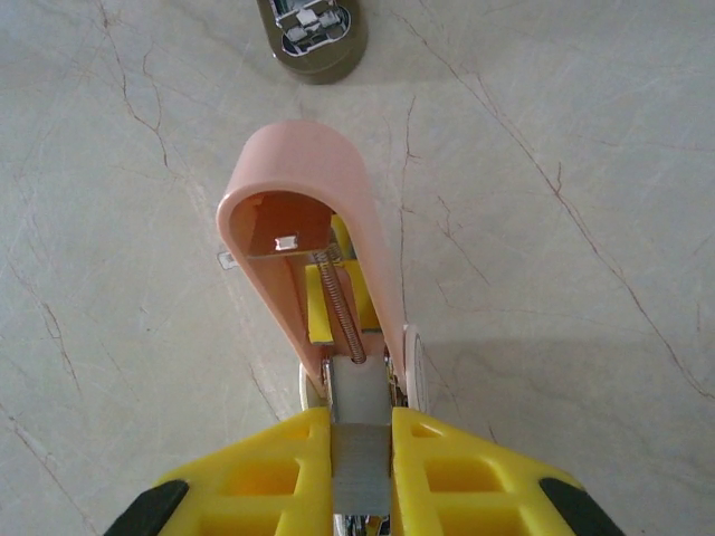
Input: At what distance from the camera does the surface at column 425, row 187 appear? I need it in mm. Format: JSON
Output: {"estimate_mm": 119}
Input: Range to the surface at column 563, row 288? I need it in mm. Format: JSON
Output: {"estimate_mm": 112}
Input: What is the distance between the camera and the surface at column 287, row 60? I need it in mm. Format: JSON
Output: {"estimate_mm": 119}
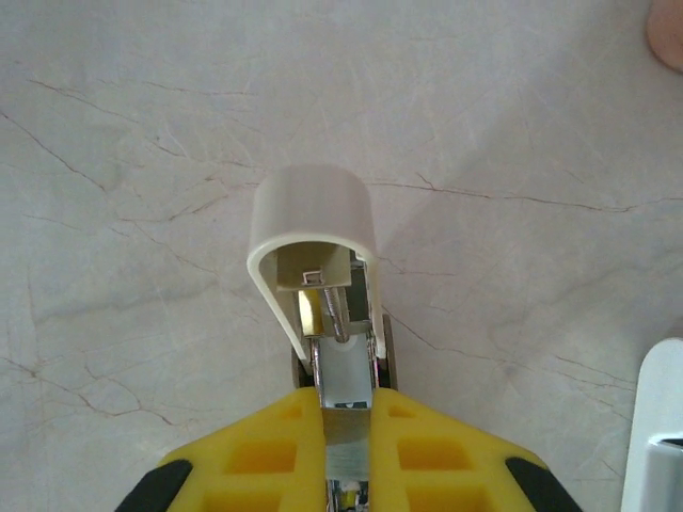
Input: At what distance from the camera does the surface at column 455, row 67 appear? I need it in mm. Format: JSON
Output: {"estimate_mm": 142}
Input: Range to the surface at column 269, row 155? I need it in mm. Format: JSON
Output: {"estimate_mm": 144}
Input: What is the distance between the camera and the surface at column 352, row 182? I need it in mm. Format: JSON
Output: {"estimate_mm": 71}
